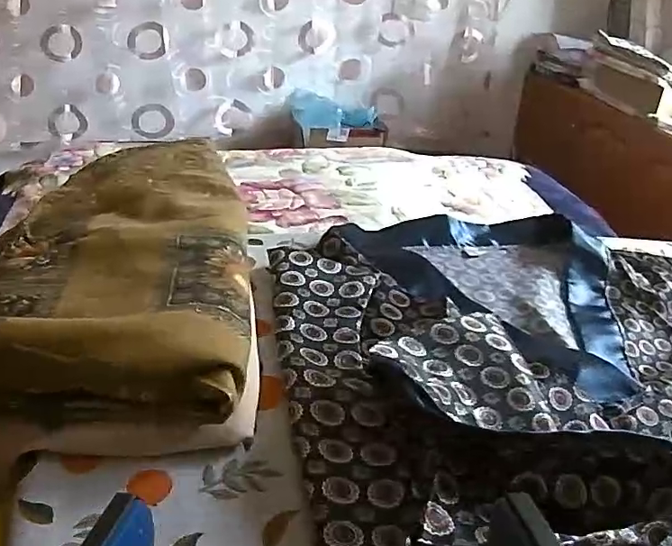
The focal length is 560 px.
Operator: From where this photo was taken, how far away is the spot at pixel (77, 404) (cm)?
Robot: 22.7 cm.
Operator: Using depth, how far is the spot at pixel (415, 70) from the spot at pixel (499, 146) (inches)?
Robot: 21.5 in.
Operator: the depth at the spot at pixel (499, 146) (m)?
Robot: 2.443 m.
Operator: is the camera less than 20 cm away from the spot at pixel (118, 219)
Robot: No.
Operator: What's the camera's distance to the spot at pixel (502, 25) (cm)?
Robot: 215.7 cm.
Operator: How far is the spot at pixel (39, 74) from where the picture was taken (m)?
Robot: 1.773 m.
